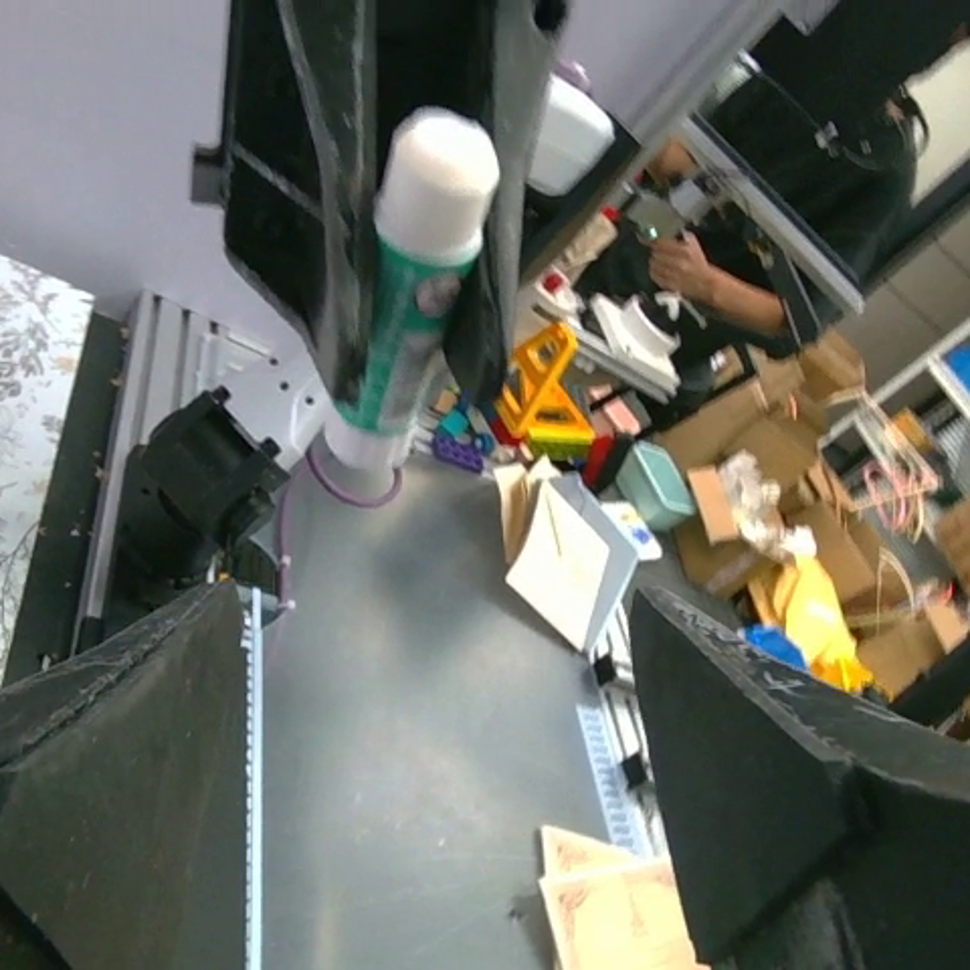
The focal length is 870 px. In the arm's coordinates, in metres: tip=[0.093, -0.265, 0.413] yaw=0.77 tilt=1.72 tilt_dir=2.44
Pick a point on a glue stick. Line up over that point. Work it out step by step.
Glue stick: at (441, 170)
Spot straight below the gripper: below the image
Offset right in the image: about -0.034 m
Offset up in the image: about 0.034 m
Image right, in the arm's axes = (cos(yaw), sin(yaw)) = (cos(0.77), sin(0.77)) = (0.718, 0.696)
Image up, in the arm's axes = (-sin(yaw), cos(yaw)) = (-0.696, 0.718)
Move = offset right * image right + offset up * image up = -0.034 * (0.718, 0.696) + 0.034 * (-0.696, 0.718) = (-0.048, 0.001) m
Target = tip + move = (0.093, -0.265) + (-0.048, 0.001) = (0.045, -0.264) m
Distance to move = sqrt((-0.048)^2 + 0.001^2) = 0.048 m
Already lined up (within 0.02 m)? 0.048 >= 0.02, so no
